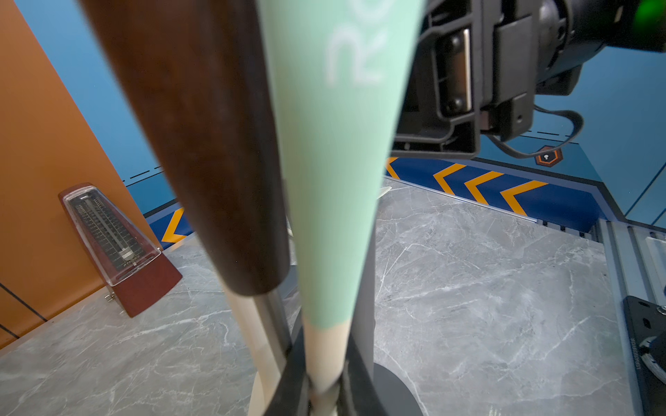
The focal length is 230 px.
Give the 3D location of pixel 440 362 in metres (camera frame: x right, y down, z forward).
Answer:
(0.148, 0.192, 0.301)

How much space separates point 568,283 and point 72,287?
2.836 ft

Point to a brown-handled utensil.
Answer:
[201, 144]

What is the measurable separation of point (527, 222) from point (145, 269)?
29.08 inches

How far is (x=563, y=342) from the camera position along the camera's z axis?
1.014ft

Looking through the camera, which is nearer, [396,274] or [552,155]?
[396,274]

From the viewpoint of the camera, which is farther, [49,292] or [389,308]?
[49,292]

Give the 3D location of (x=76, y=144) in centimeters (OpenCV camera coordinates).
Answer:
(-41.1, -9.2, 38.2)

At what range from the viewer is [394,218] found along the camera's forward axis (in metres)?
0.53

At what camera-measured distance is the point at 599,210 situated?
0.48 metres

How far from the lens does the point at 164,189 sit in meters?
0.51

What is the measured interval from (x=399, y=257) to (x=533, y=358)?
211 millimetres

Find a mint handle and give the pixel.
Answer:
[335, 180]

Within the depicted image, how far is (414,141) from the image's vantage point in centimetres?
11.2

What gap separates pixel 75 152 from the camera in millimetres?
385

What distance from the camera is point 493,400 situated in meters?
0.27

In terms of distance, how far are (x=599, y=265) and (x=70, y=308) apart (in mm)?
921

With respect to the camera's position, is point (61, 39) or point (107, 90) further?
point (107, 90)

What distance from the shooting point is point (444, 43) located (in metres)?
0.09
